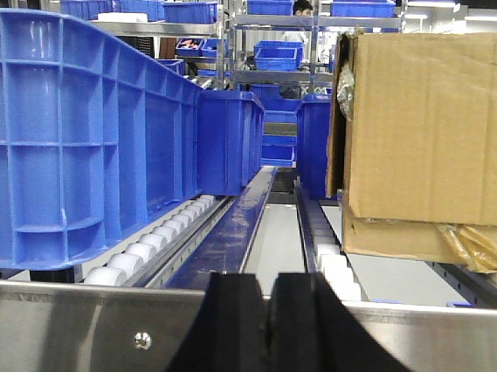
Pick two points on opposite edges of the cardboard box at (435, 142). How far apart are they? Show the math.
True size ~ 19.2 cm
Edges: (435, 34), (435, 261)
Size in the image = 261 - 34 = 227 px
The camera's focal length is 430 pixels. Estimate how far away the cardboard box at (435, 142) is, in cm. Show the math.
Distance = focal length * true size / size in the image = 430 * 19.2 / 227 = 36.4 cm
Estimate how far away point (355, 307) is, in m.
0.249
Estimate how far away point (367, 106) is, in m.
0.367
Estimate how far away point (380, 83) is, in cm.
36.4
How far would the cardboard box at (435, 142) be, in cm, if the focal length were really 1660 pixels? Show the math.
Distance = focal length * true size / size in the image = 1660 * 19.2 / 227 = 140.4 cm
